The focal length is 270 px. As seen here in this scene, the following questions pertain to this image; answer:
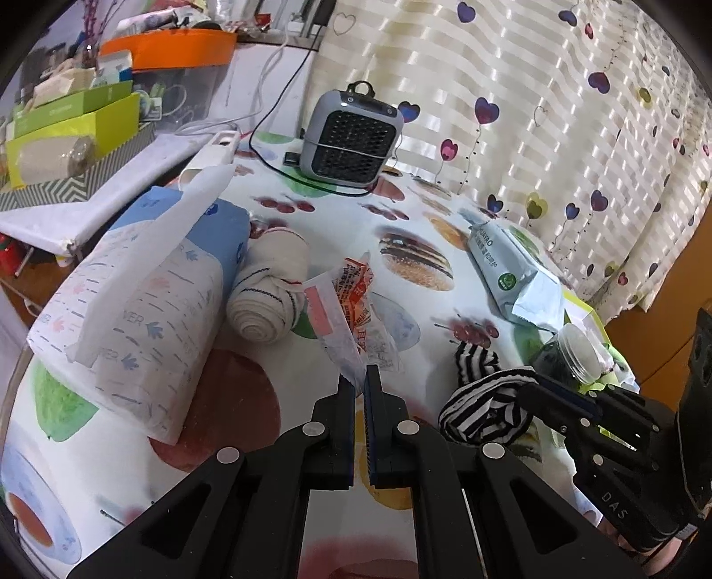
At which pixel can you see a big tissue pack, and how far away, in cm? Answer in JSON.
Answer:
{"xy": [143, 303], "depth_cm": 8.8}

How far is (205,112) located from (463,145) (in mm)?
596

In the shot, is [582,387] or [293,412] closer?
[293,412]

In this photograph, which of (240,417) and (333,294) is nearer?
(333,294)

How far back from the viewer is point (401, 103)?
0.427 metres

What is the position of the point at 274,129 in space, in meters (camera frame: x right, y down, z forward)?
(-0.179, -0.382, 0.500)

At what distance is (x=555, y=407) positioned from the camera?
0.394ft

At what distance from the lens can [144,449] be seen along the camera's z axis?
10.1cm

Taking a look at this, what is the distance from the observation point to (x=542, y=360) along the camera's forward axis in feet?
0.763

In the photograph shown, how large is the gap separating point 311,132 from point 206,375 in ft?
0.977

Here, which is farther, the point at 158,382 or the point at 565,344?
the point at 565,344

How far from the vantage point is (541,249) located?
0.543 meters

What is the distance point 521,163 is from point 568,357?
528 millimetres

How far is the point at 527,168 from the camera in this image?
1.687 feet

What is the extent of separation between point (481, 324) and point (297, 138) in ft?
1.719

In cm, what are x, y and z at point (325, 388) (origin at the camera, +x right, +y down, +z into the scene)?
(-1.9, 5.5, 16.9)

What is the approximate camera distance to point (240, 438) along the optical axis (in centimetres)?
13.0

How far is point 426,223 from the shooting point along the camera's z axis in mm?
380

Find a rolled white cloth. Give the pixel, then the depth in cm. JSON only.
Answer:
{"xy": [267, 290], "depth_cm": 15.1}

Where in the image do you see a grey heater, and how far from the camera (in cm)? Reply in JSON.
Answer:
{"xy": [352, 138], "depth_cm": 30.2}
